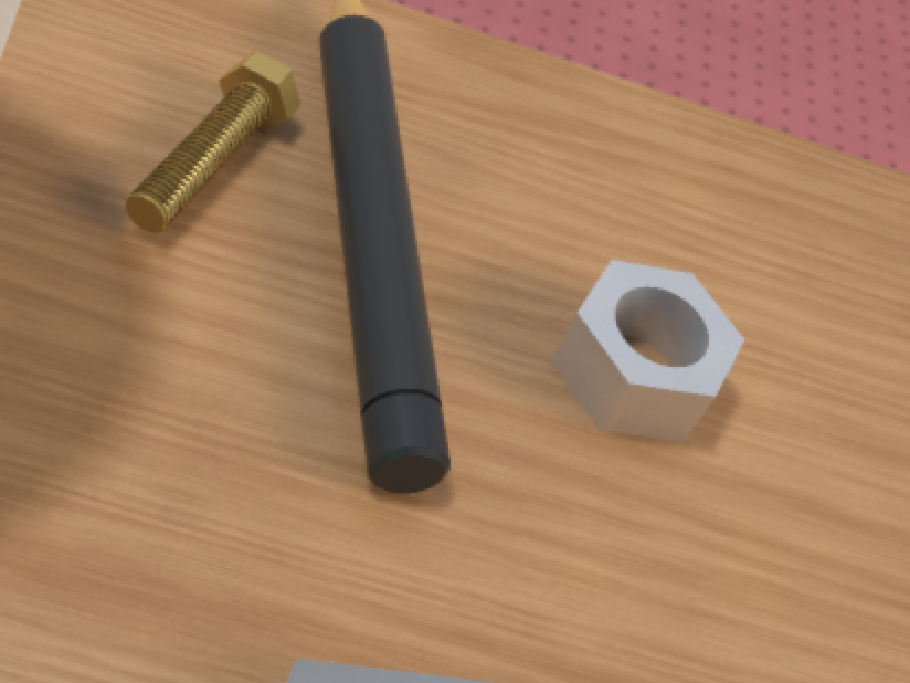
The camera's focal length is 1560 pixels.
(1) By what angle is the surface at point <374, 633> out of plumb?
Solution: 90 deg.
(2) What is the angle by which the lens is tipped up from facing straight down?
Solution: 41 deg.
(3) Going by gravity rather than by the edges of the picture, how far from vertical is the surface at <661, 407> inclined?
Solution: 0 deg.
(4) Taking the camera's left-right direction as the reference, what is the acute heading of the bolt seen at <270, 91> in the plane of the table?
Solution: 65 deg.
